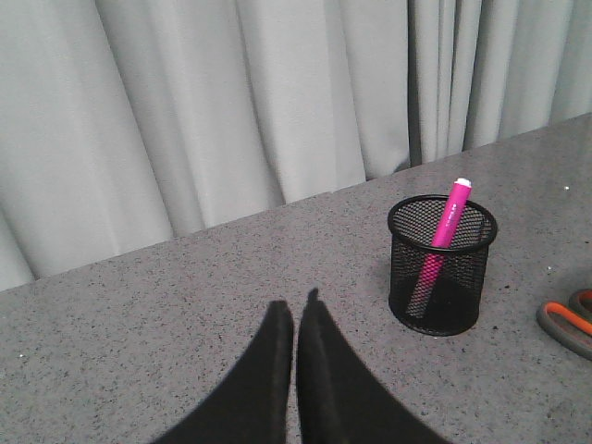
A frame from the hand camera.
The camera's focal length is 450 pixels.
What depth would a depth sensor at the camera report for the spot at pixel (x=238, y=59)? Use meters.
0.528 metres
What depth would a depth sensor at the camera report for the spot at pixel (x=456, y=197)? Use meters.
0.356 metres
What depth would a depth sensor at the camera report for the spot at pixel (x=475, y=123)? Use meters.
0.747 metres
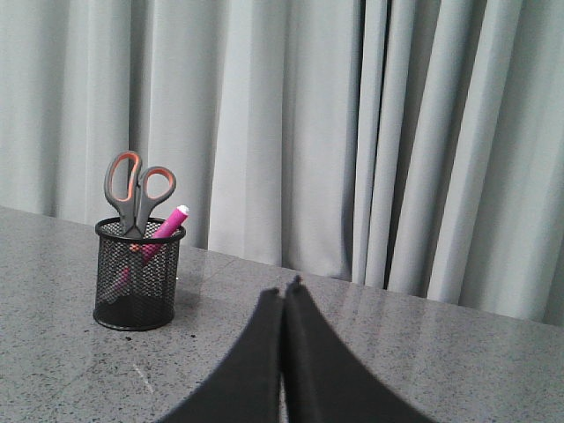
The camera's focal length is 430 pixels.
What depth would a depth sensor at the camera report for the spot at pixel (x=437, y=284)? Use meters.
0.655 metres
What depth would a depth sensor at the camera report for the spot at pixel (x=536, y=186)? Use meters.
0.605 metres
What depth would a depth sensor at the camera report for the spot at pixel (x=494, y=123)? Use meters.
0.615 metres
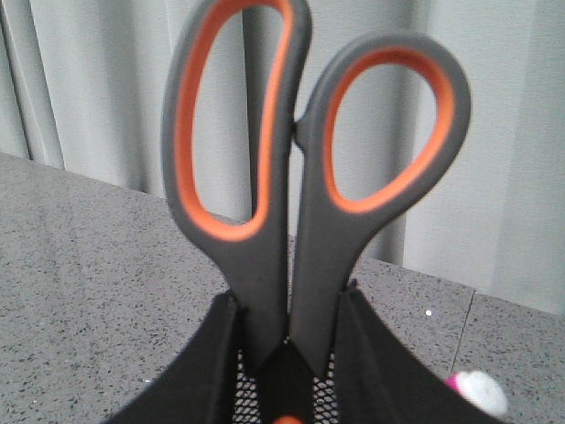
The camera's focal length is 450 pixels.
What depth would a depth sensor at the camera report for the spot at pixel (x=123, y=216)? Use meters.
0.449 metres
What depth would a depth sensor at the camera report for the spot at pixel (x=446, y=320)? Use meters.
0.327 metres
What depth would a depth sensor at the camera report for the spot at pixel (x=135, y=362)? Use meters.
0.277 metres
